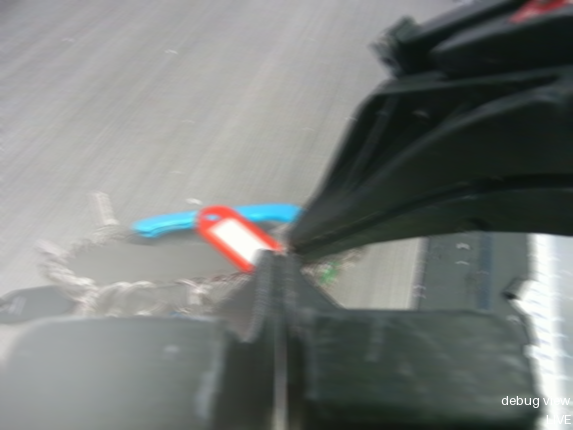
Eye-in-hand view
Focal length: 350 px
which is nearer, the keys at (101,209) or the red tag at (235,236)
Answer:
The red tag.
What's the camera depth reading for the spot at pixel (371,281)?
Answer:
27.5 centimetres.
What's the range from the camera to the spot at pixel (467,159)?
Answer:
10.0 centimetres.
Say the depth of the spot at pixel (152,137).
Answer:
29.1 centimetres.
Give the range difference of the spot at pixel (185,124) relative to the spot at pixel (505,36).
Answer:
21.9 centimetres.
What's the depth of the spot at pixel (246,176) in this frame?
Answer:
29.4 centimetres.
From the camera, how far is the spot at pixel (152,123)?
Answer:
29.8 centimetres.
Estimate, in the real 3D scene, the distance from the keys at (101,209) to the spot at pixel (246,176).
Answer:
11.2 centimetres.
